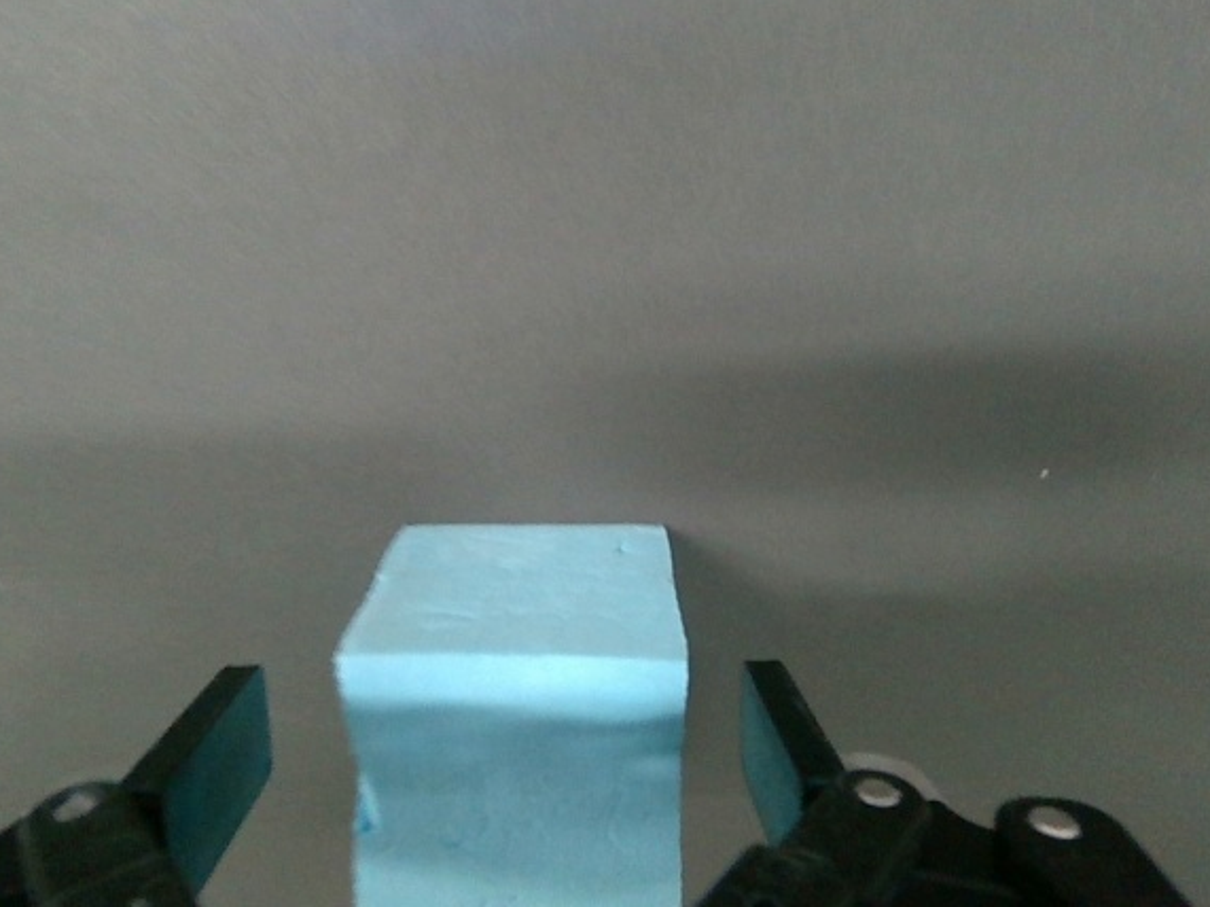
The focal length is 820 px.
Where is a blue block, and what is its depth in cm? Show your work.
Pixel: (513, 674)
Opposite edges: (346, 716), (683, 716)
Apparent size = 683 − 346 = 337 px
Actual size ≈ 5.8 cm
Depth = focal length × actual size / apparent size = 820 × 5.8 / 337 = 14.1 cm
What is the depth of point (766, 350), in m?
0.182
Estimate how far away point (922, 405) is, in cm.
18.4
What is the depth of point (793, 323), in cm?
18.1
